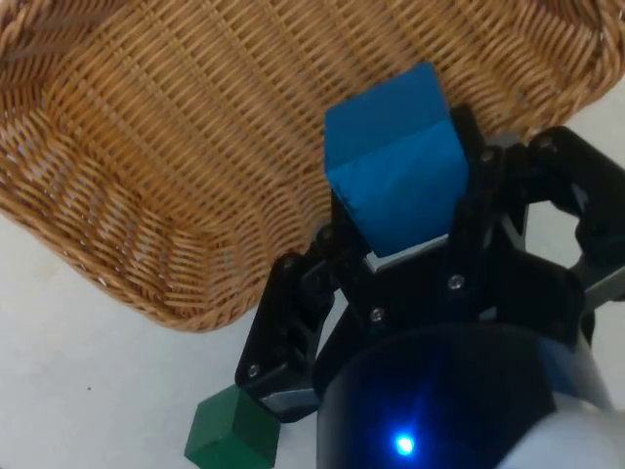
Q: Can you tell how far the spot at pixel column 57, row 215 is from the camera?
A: 32.7 cm
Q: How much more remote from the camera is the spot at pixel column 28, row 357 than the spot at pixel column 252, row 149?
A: 13.2 cm
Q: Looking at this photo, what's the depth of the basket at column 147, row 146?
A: 34.2 cm
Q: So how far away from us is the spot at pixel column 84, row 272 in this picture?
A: 33.4 cm
